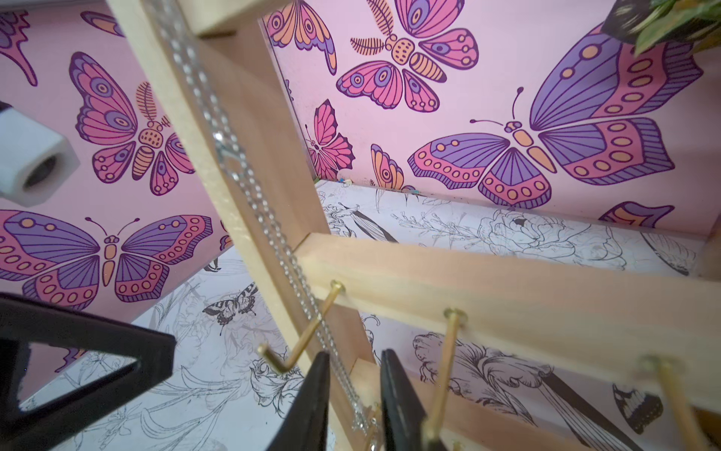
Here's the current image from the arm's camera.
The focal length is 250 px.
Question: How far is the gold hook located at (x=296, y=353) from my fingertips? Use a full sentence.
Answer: Right now, the gold hook located at (x=296, y=353) is 2.4 centimetres from the gripper tips.

